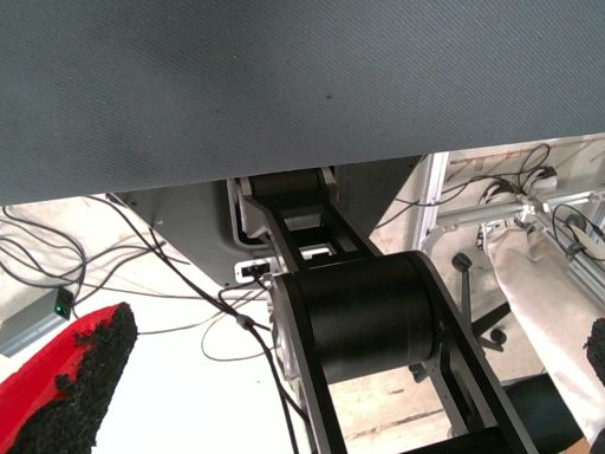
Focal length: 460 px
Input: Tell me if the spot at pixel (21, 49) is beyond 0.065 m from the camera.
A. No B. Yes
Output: B.
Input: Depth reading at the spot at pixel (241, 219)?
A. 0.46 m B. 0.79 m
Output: B.
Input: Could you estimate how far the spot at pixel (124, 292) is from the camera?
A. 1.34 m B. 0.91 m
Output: A.
